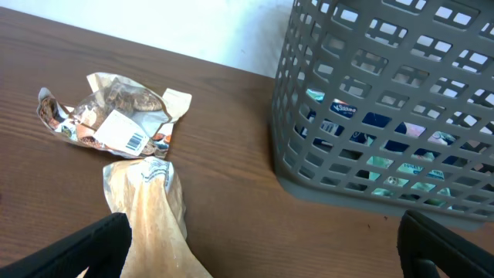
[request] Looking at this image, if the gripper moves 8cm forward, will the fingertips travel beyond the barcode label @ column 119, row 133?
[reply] no
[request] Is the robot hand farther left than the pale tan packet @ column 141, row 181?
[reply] no
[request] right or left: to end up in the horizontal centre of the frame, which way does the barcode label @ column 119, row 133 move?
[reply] right
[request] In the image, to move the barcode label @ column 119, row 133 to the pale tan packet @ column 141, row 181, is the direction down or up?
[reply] down
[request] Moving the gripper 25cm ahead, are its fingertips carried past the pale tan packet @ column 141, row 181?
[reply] yes
